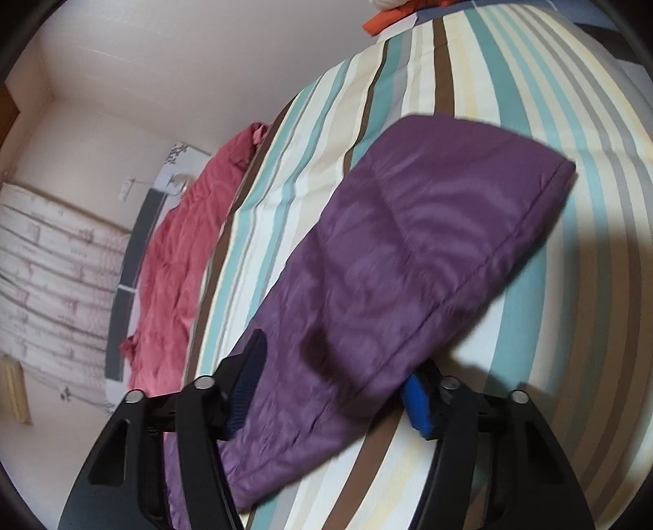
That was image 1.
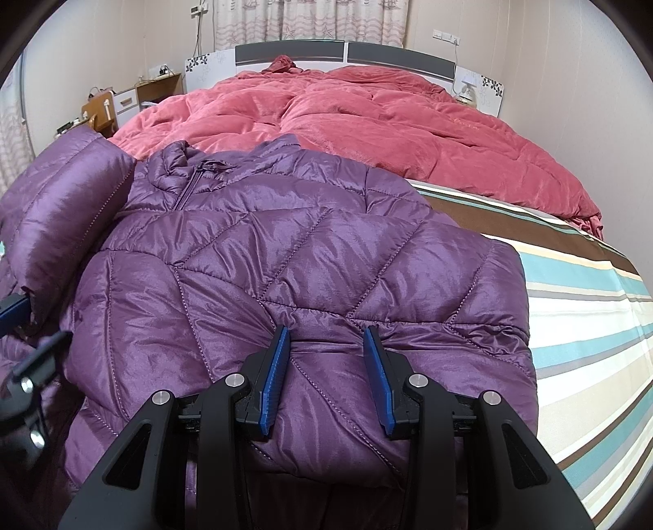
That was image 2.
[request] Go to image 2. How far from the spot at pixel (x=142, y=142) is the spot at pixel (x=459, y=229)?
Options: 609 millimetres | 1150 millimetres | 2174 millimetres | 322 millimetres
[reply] 609 millimetres
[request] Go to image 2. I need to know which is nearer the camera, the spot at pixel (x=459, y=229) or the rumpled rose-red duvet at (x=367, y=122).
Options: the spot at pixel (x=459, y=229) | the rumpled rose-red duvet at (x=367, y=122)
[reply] the spot at pixel (x=459, y=229)
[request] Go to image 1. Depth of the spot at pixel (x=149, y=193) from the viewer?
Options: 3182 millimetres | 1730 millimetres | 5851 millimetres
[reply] 1730 millimetres
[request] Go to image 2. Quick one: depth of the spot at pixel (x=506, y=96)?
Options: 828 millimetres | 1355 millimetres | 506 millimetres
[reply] 1355 millimetres
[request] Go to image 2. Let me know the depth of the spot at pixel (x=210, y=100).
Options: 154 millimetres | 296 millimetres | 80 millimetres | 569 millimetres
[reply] 569 millimetres
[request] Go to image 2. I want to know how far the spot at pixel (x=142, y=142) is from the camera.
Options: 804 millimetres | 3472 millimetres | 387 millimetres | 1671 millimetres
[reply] 387 millimetres
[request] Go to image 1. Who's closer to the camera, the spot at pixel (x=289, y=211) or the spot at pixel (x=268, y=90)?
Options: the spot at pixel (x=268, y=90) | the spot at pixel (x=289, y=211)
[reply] the spot at pixel (x=289, y=211)
